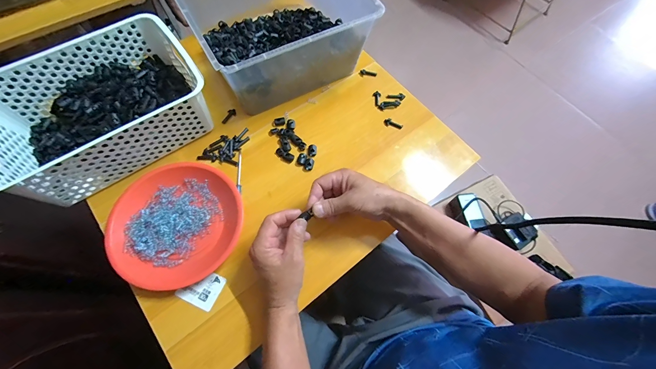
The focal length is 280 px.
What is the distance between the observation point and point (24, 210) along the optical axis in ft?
1.54

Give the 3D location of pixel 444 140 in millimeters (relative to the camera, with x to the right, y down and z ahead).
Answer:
(226, -85, 542)

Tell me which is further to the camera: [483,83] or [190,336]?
[483,83]

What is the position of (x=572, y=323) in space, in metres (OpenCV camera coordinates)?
(0.230, 0.130, 0.263)

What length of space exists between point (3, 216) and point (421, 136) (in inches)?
27.59

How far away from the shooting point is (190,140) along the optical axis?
1.636 ft

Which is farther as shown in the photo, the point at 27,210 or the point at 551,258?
the point at 551,258

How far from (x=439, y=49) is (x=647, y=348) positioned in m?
1.75

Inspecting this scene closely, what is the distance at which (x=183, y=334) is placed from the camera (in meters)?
0.39

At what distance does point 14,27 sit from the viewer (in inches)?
24.87

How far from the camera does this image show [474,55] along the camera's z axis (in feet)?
4.96

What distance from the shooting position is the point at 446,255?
1.294 feet

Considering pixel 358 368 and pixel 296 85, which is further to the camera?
pixel 296 85

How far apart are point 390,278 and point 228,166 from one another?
0.34 m

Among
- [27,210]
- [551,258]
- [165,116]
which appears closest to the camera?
[165,116]

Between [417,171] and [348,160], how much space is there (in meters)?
0.13

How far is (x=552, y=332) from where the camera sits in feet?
0.89

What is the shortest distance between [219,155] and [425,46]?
1.61 meters

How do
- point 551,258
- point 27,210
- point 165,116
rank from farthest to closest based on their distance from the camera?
point 551,258, point 27,210, point 165,116

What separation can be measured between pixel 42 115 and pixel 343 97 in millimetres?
536

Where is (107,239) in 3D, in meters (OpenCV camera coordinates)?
(-0.323, 0.080, 0.411)

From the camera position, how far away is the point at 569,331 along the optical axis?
25.9 cm

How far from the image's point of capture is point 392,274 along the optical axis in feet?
1.59
